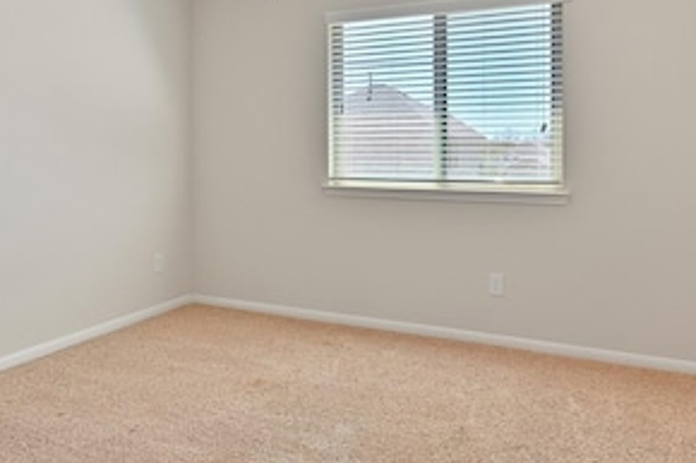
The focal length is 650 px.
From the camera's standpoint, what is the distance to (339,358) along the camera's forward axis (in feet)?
12.0

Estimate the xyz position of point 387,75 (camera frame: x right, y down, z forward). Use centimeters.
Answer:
(25, -101, 403)

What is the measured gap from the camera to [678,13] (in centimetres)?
324

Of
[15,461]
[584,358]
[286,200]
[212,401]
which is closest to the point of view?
[15,461]

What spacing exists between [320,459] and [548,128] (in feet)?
7.07

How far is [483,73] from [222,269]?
2.30 metres

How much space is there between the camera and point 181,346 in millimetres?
3827

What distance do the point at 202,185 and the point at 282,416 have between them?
2.25 metres

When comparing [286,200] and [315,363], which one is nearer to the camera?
[315,363]

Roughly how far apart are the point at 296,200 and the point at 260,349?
41.8 inches

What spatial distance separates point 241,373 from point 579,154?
213cm

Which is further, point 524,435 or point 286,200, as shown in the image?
point 286,200

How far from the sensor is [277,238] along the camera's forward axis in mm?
4494

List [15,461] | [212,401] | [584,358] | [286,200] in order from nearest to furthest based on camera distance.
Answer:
1. [15,461]
2. [212,401]
3. [584,358]
4. [286,200]

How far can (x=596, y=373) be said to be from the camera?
3.47m

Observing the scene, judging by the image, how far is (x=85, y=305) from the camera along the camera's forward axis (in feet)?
13.0

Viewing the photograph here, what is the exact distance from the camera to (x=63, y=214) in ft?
12.3

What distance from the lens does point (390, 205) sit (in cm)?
410

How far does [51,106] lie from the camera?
3579 mm

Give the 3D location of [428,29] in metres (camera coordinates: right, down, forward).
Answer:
(0.49, -1.25, 3.86)

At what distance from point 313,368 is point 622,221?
1.79 m

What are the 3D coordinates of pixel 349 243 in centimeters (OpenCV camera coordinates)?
(0, 5, 426)

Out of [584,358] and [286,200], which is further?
[286,200]
